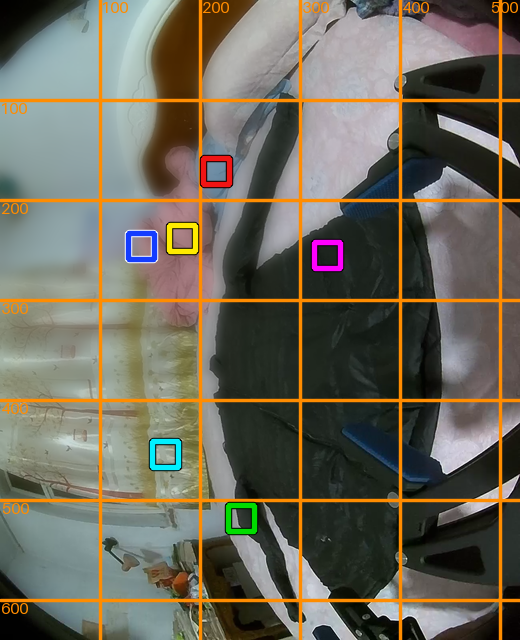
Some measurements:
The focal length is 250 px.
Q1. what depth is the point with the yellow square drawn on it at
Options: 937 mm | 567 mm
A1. 937 mm

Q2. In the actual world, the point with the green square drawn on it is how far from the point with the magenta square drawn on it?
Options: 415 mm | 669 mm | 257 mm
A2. 669 mm

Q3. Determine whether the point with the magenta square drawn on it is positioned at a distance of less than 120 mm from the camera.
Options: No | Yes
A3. No

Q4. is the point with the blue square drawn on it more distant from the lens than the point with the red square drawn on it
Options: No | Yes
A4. Yes

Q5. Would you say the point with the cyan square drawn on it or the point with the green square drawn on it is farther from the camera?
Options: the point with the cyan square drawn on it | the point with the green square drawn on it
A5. the point with the cyan square drawn on it

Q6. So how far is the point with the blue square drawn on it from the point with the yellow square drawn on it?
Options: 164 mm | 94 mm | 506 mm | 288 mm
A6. 288 mm

